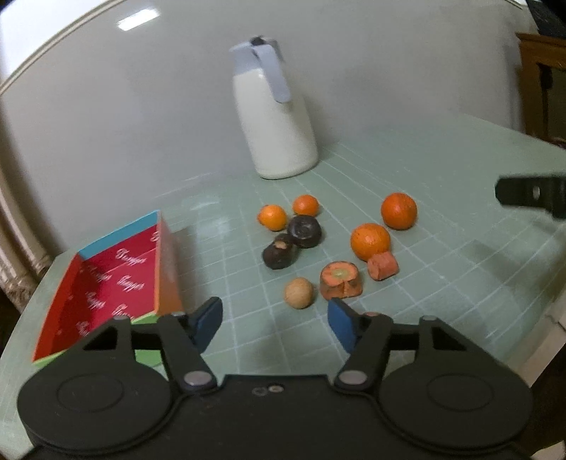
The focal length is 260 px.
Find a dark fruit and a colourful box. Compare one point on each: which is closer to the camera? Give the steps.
Dark fruit: pixel (303, 229), depth ≈ 29.3 cm
Colourful box: pixel (126, 272), depth ≈ 36.1 cm
Comparison: 29.3 < 36.1
Answer: dark fruit
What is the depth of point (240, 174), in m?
0.602
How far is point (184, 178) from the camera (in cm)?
59.7
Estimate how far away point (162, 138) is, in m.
0.539
